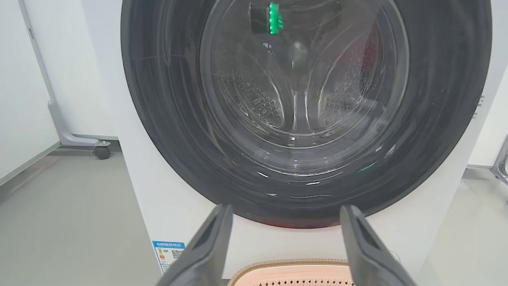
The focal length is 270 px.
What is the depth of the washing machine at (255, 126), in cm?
41.5
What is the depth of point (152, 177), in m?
0.456
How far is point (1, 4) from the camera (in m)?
0.673
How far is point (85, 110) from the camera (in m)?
0.905
